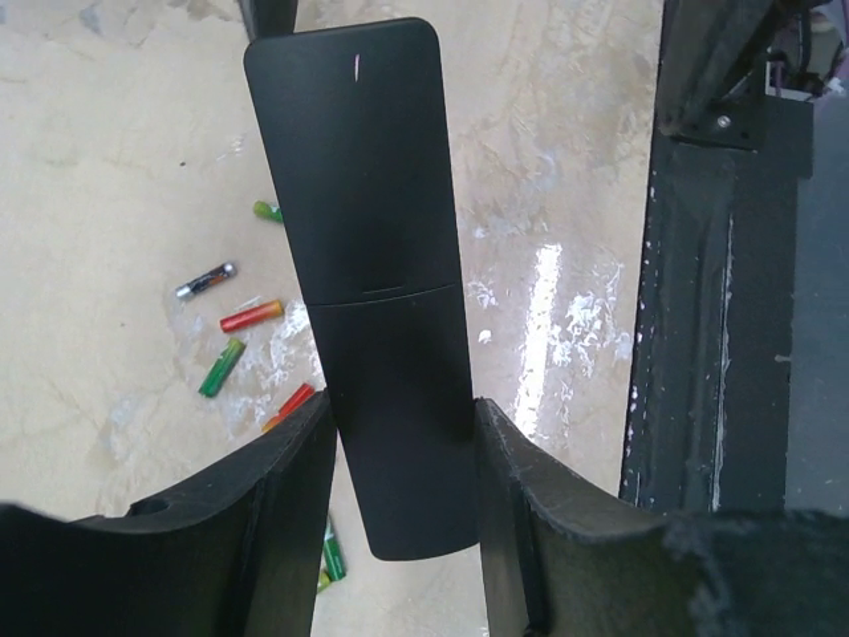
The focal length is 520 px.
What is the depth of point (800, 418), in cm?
35.9
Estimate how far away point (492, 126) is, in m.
0.40
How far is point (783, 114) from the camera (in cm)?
40.4
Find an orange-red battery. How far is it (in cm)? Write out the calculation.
Pixel: (269, 311)
Edges: (222, 326), (281, 306)
Size in pixels = sqrt((281 - 222)**2 + (326 - 306)**2) = 62 px
Physical size ~ 4.2 cm
Distance from the camera = focal length * physical size / size in pixels = 520 * 4.2 / 62 = 35.2 cm
